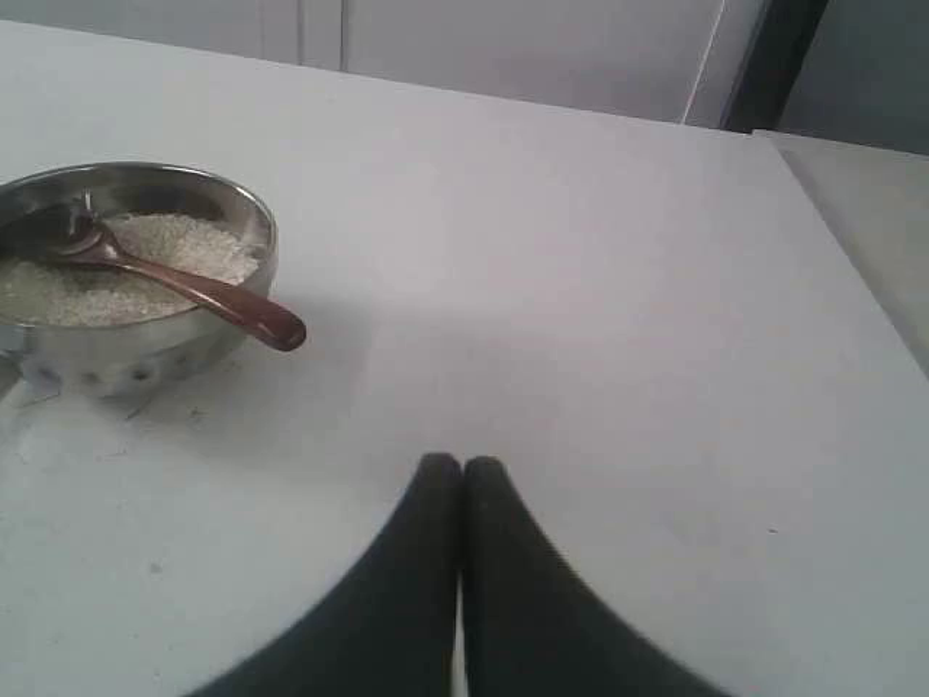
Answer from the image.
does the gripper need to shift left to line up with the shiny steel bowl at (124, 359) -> yes
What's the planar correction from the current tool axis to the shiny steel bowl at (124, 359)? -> left: 14 cm, down: 5 cm
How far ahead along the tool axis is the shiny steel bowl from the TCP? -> 18 cm
